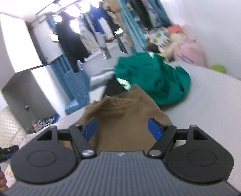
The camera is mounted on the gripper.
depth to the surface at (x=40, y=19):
1.55 m
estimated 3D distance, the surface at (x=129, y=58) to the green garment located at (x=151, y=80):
0.18 m
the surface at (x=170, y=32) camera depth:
1.45 m
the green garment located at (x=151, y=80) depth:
0.46 m
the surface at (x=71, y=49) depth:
1.27 m
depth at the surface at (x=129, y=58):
0.56 m
